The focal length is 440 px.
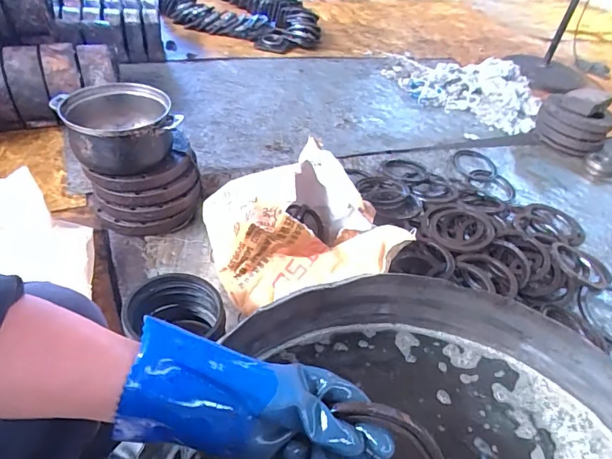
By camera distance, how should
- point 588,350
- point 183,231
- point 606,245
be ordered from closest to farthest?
point 588,350, point 183,231, point 606,245

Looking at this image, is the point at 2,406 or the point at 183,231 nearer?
the point at 2,406

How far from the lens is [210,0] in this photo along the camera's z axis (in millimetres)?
2294

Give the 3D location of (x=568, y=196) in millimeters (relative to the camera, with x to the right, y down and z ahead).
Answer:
(744, -93, 1249)

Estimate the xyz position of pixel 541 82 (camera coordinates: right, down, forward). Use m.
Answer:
(0.876, -0.546, 1.638)

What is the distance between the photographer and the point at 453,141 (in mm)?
1353

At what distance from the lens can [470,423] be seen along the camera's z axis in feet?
1.647

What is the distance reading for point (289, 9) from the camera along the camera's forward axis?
5.819 feet

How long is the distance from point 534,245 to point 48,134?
1312 millimetres

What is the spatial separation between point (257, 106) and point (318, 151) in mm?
630

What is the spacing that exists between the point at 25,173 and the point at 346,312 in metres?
0.788

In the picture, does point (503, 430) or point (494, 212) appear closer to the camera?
point (503, 430)

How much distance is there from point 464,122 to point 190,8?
52.33 inches

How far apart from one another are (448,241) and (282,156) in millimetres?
535

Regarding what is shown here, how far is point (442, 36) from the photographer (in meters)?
1.837

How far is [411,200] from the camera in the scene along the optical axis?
3.547 feet

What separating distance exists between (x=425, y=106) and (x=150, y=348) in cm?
134.4

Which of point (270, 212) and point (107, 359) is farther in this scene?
point (270, 212)

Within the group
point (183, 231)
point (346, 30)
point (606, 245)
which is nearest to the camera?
point (183, 231)

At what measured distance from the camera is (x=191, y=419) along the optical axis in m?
0.336

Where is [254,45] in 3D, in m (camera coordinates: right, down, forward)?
(-0.215, -0.771, 1.847)

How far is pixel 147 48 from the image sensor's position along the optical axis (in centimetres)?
168.3

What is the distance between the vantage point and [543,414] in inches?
20.38
